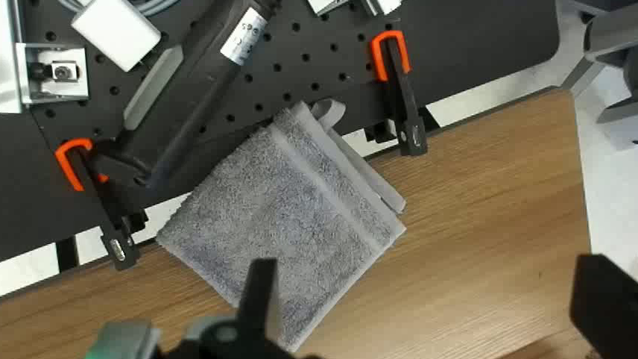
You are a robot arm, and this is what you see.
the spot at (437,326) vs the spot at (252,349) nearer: the spot at (252,349)
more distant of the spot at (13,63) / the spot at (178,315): the spot at (178,315)
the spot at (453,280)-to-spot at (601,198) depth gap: 32.1in
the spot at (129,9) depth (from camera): 16.1in
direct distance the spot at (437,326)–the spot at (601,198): 39.8in
